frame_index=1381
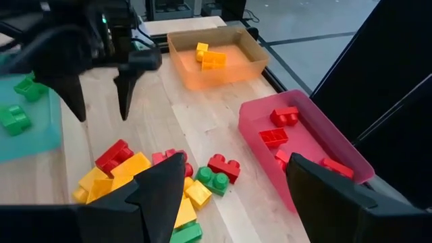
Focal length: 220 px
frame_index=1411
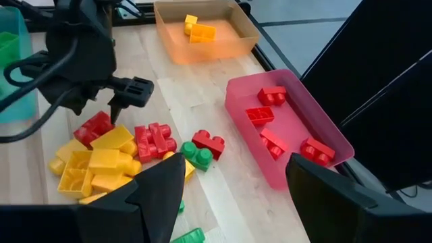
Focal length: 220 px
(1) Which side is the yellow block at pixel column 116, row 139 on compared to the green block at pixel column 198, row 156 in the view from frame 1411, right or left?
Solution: Left.
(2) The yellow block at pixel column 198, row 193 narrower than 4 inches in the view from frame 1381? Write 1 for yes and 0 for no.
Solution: 1
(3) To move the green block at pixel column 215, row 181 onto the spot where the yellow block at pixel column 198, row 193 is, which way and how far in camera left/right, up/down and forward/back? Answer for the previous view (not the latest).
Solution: 1.1 inches to the left, then 0.6 inches down, then 0.6 inches back.
